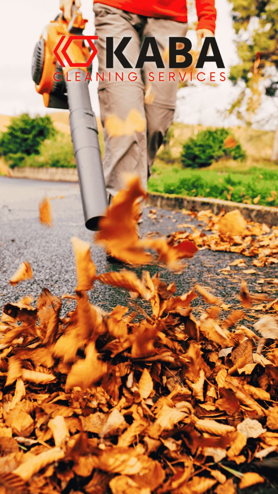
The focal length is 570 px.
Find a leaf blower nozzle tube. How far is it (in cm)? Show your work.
Pixel: (86, 150)
Opposite edges: (73, 68), (97, 228)
Size in pixels = √((97 − 73)² + (228 − 68)²) = 162 px
Real size ≈ 57.0 cm
Depth = focal length × real size / size in pixels = 570 × 57.0 / 162 = 200.6 cm
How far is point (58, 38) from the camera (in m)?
2.24
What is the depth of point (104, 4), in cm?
251.3
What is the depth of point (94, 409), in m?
1.45
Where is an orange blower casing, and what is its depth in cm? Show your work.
Pixel: (51, 58)
Opposite edges: (44, 103), (76, 10)
Size in pixels = √((76 − 44)² + (103 − 10)²) = 98 px
Real size ≈ 38.8 cm
Depth = focal length × real size / size in pixels = 570 × 38.8 / 98 = 225.7 cm
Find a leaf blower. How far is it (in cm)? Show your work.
Pixel: (73, 98)
Opposite edges: (57, 16), (97, 227)
Size in pixels = √((97 − 57)² + (227 − 16)²) = 215 px
Real size ≈ 80.1 cm
Depth = focal length × real size / size in pixels = 570 × 80.1 / 215 = 212.4 cm
